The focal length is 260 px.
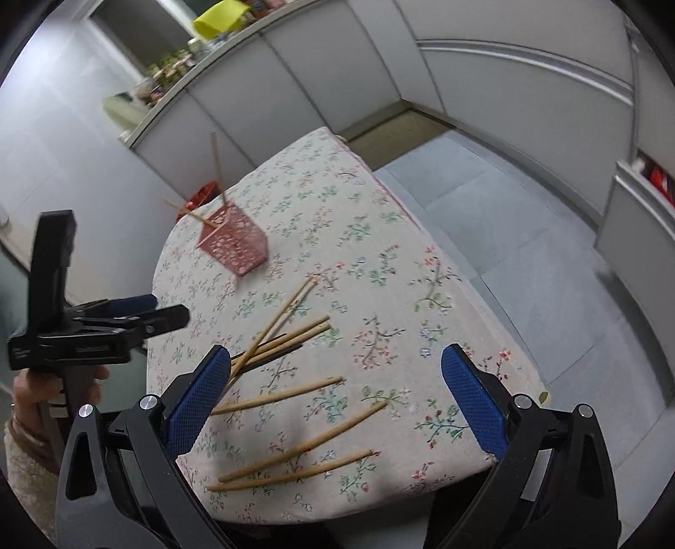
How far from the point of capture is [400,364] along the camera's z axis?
0.22 metres

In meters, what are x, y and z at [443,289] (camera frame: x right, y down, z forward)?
(0.098, 0.012, 0.230)

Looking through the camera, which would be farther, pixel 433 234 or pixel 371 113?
pixel 371 113

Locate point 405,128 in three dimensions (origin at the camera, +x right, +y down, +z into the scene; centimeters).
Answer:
(30.6, -67.3, 102.1)

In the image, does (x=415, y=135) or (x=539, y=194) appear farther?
(x=415, y=135)

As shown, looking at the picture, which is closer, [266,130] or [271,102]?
[271,102]

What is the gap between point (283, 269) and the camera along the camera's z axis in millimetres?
376

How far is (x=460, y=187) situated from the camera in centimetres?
69.6

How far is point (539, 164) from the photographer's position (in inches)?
19.15

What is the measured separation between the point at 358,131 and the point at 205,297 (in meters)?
1.08

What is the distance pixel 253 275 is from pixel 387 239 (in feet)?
0.75

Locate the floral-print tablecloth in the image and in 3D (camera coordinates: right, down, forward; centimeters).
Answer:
(379, 262), at (4.7, -1.5, 29.0)

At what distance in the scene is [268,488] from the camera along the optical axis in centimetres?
19.8

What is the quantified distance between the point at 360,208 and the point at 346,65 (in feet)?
3.24

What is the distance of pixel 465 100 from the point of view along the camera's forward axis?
612 millimetres

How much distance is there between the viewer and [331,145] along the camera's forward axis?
53.0 cm

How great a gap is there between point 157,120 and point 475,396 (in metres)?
1.35

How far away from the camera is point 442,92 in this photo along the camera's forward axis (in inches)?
27.42
